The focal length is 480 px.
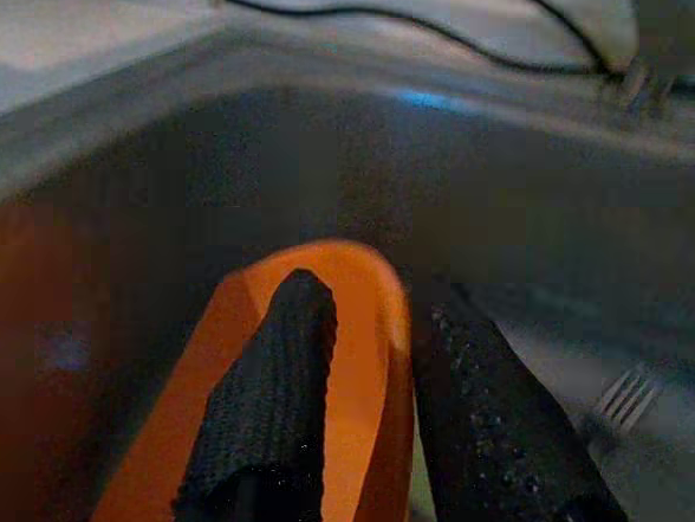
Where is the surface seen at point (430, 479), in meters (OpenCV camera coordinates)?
(0.013, 0.033, 0.072)

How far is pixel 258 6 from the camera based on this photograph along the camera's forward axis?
337mm

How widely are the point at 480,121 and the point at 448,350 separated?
22.7cm

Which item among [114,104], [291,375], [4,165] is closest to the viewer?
[291,375]

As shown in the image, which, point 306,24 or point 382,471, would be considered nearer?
point 382,471

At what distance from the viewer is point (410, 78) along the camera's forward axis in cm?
28.1

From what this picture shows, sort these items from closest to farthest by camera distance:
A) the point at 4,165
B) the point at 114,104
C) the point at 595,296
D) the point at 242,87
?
the point at 4,165
the point at 114,104
the point at 242,87
the point at 595,296

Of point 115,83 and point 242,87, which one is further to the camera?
point 242,87

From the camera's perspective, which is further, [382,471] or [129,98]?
[129,98]

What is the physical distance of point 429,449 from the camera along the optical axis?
0.074 meters

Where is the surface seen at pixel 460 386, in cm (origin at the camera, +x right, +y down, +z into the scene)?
(1.6, 1.8, 6.9)

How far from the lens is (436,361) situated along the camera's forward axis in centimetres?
7.6

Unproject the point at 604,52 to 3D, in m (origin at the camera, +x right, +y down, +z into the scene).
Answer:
(0.161, -0.131, 0.298)

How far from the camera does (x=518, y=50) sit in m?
0.311

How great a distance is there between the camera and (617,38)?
0.295m

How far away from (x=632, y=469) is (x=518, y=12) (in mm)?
300

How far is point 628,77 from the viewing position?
263mm

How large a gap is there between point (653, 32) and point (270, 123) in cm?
20.1

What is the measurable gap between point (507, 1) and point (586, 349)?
0.240 meters

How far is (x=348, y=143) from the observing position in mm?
284

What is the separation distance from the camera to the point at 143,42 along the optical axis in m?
0.265

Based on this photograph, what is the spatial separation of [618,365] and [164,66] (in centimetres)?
34.3

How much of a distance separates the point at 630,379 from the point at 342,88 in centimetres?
27.4
